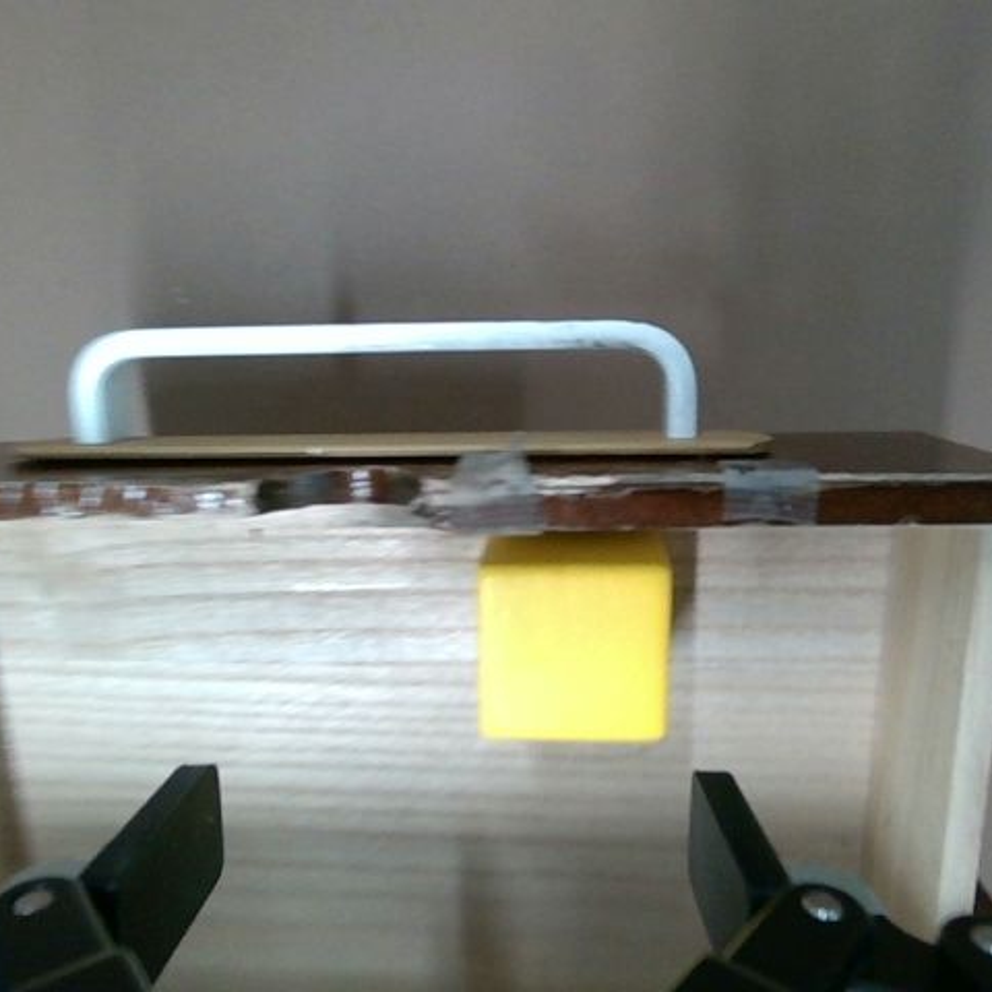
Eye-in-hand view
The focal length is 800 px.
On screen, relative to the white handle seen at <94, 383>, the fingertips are lower.
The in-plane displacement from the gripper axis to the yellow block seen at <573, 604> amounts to 0.026 m right and 0.027 m up.
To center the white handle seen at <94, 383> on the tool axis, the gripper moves 0.103 m left and 0.085 m up.
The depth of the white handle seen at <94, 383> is 0.216 m.
